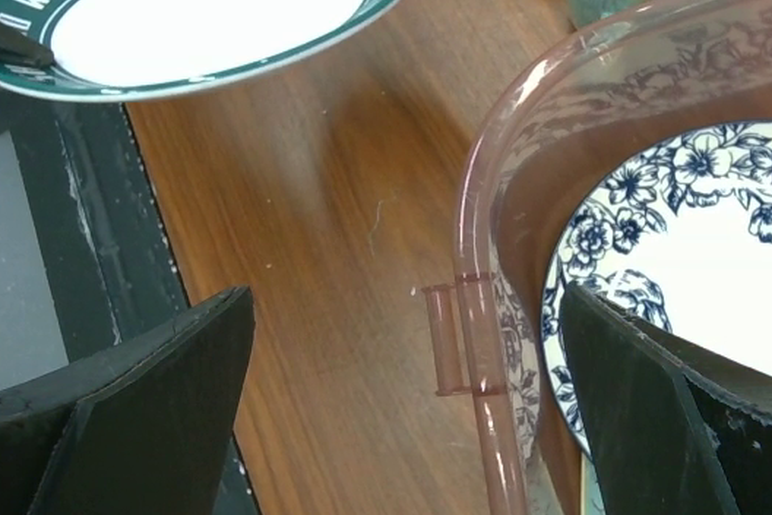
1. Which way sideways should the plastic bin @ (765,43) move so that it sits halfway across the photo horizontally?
left
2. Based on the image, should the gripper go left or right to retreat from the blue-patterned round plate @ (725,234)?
left
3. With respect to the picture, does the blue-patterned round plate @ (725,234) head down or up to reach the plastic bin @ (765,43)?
up
